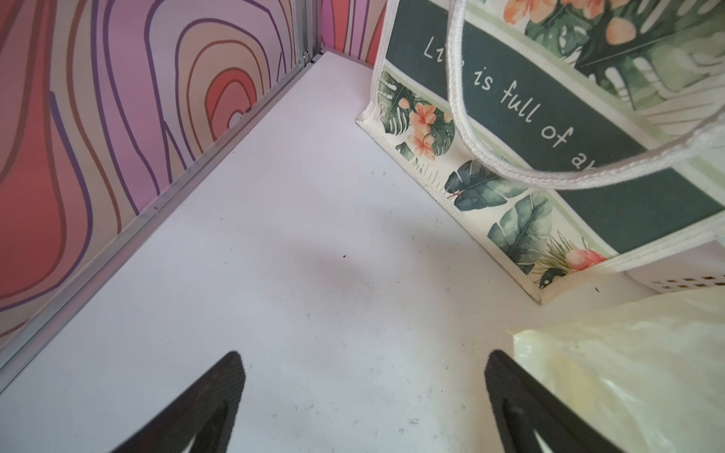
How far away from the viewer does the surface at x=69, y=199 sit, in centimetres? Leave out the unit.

22.2

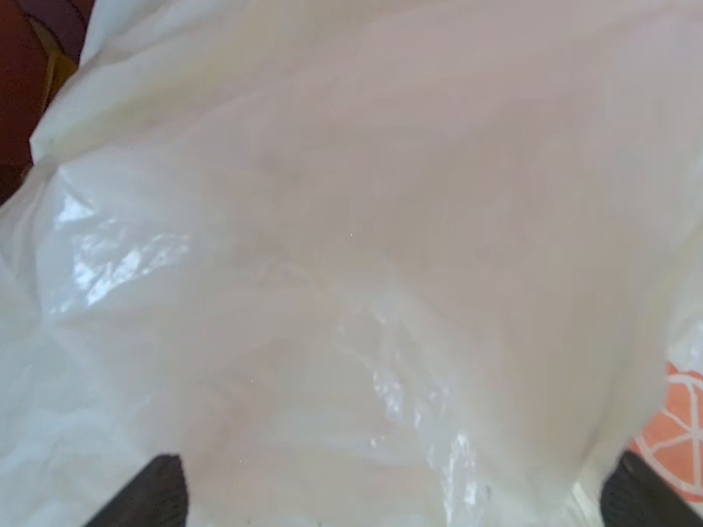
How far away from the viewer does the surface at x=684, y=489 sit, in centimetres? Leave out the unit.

19.9

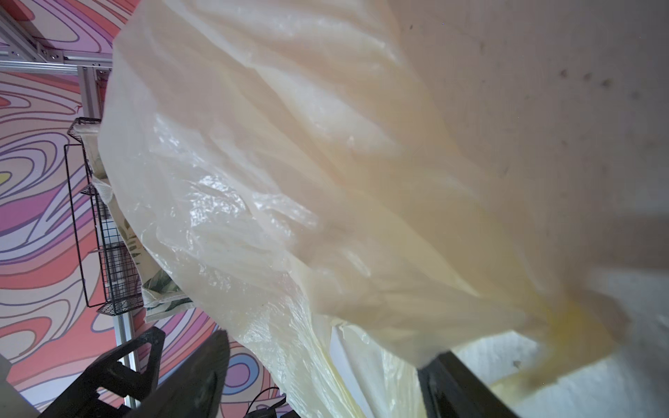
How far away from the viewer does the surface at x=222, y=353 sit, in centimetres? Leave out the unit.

8.6

